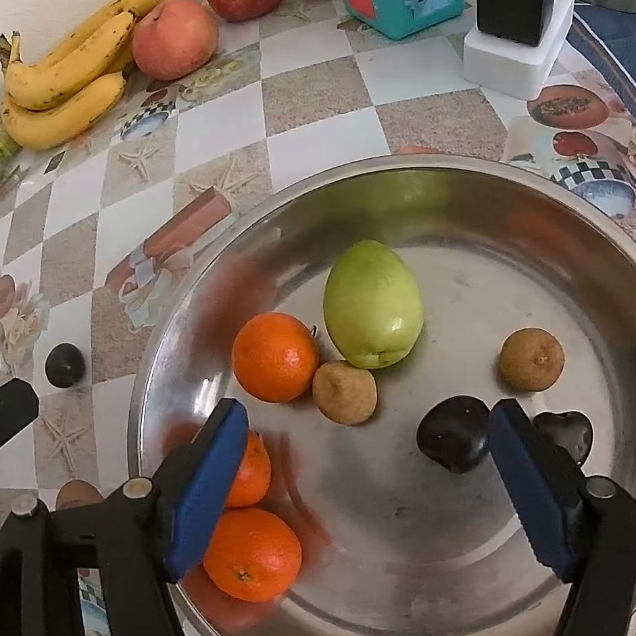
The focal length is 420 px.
Prompt: If the green fruit at pixel (x=372, y=304) is pushed straight away from the small brown fruit at pixel (x=530, y=359), which way does the green fruit at pixel (x=372, y=304) slide in the image, right or left?
Response: left

Prompt: Rotate the picture so its right edge becomes the top. Is the small brown fruit at pixel (x=530, y=359) now below or above the green fruit at pixel (x=372, y=304)?
Response: above

